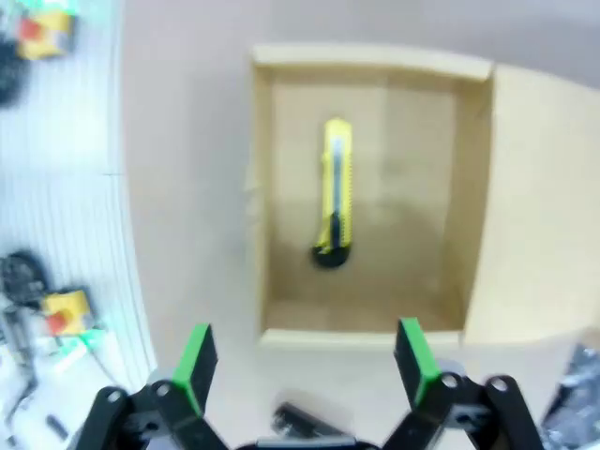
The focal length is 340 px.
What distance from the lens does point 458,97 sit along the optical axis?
0.28 metres

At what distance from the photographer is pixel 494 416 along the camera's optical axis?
0.07 m

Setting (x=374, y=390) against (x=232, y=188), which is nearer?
(x=232, y=188)

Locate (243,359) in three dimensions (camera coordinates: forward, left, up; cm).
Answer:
(39.9, 7.0, -15.8)

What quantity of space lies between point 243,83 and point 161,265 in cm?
22.2

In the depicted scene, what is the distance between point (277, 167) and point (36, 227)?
541 millimetres

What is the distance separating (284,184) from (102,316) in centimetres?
48.0

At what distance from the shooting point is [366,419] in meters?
0.41

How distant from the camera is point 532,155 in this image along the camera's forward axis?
0.22m

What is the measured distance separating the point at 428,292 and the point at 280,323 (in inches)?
6.67

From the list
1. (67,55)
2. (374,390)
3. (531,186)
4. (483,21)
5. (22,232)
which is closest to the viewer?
(531,186)

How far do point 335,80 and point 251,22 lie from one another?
0.340 feet

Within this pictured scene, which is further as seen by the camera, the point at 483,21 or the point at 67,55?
the point at 67,55

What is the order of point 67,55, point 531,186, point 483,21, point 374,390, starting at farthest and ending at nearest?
point 67,55, point 374,390, point 483,21, point 531,186

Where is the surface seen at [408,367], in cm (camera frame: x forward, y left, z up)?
(11.4, -4.0, -4.9)

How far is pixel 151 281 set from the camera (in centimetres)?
38.0

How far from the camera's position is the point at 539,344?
35.8 cm

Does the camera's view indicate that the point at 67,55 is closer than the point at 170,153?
No

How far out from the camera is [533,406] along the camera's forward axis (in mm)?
386

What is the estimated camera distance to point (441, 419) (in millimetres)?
76

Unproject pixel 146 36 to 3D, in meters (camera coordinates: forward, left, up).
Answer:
(0.299, 0.166, 0.212)

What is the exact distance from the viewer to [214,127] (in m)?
0.32

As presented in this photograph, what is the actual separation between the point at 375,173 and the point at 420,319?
0.486ft
